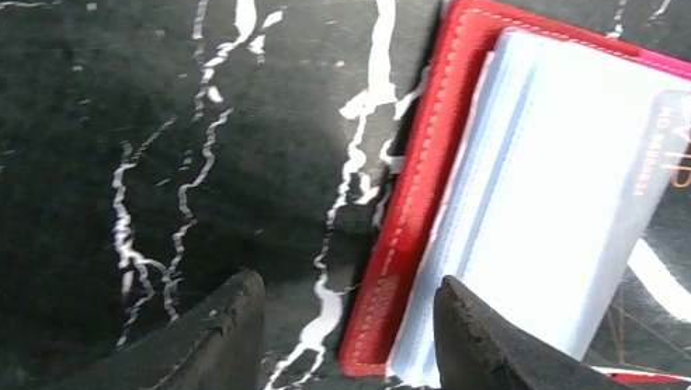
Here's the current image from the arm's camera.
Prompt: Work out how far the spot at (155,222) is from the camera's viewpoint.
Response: ~138 millimeters

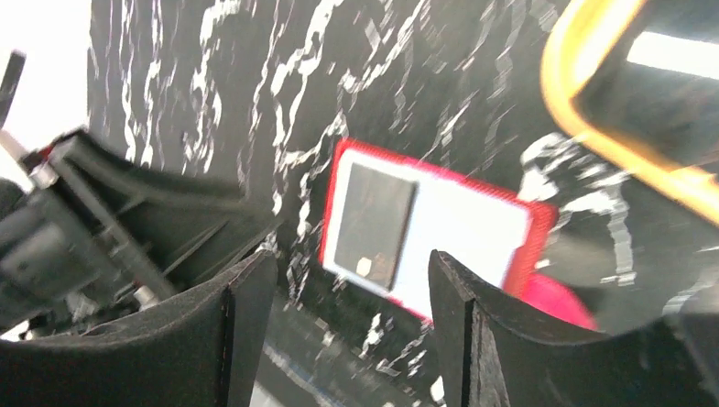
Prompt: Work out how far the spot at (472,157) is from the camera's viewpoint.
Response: ~246 millimeters

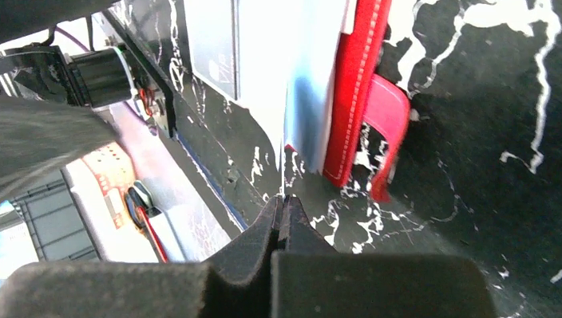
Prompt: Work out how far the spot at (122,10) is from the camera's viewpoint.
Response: ~393 millimeters

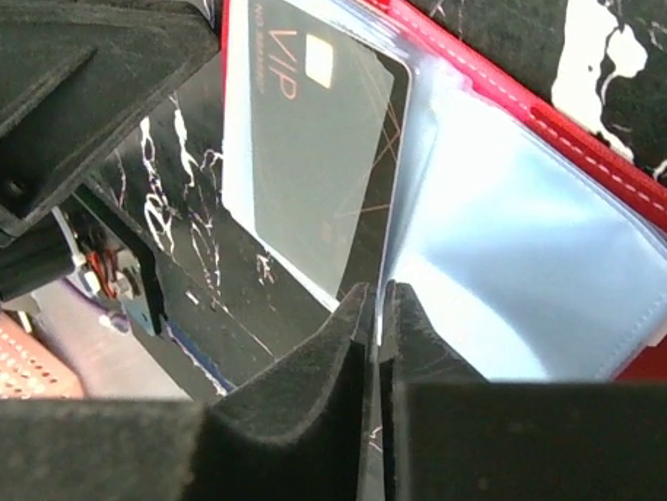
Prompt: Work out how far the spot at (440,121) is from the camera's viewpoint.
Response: ~138 millimeters

